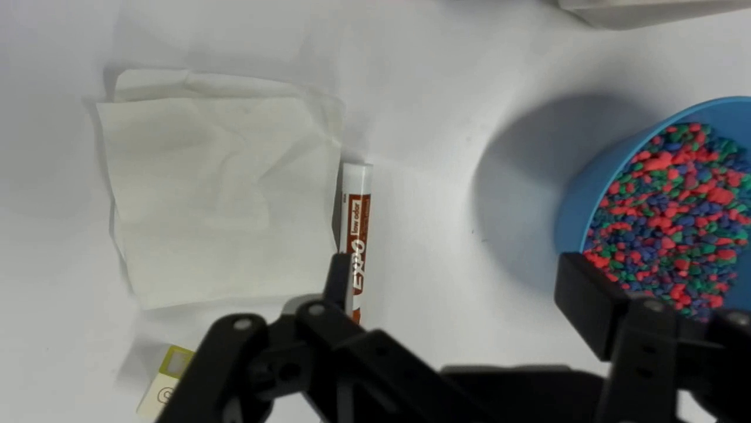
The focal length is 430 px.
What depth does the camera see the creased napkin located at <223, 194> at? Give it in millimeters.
251
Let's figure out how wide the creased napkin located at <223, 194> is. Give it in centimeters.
12.2
